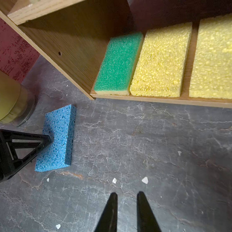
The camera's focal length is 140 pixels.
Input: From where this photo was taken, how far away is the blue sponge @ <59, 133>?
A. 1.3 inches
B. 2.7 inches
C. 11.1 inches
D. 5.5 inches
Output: C
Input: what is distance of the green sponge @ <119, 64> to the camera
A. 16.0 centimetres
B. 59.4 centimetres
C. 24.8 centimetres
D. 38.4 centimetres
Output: C
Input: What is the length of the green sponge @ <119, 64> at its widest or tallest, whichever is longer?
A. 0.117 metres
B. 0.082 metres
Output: A
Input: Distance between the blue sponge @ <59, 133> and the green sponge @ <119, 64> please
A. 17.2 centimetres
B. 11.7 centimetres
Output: A
